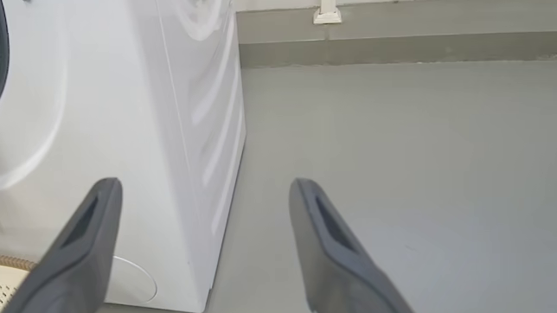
The photo places the point at (406, 149) at a depth of 78.2 centimetres.
The 3D distance between the point at (406, 149) and the point at (380, 253) comes to 23.4 centimetres.
The Euclidean distance from the point at (468, 89) to the point at (449, 162) measures 23.8 centimetres.
From the viewpoint of this photo, the point at (468, 89) is 91.6 centimetres away.
Measured from the camera, the point at (449, 162) is 75.3 centimetres away.
The range from the camera to the point at (502, 47) is 98.2 centimetres.
Of the point at (380, 253) and the point at (184, 79), the camera is closer to the point at (184, 79).
By my estimate, the point at (496, 273) is 58.9 centimetres from the camera.
